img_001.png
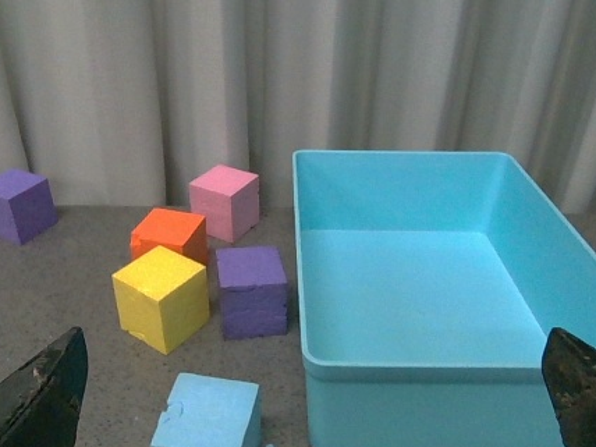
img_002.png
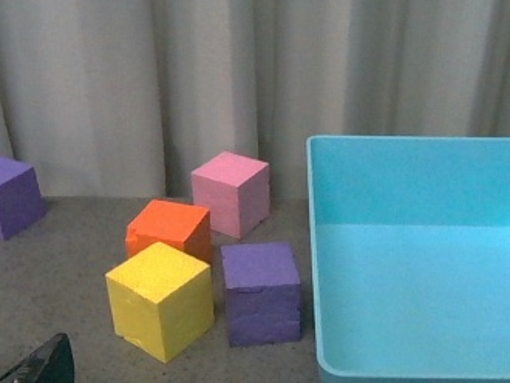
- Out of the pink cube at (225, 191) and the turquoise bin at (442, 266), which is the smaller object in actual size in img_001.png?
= pink cube
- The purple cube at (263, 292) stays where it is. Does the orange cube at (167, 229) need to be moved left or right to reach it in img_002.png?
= right
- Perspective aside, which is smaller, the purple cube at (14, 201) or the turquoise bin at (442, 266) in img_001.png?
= purple cube
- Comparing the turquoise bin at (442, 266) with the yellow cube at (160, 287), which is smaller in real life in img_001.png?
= yellow cube
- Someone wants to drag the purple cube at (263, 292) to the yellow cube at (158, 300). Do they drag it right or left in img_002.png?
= left
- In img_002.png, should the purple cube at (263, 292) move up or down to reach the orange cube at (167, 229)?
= up
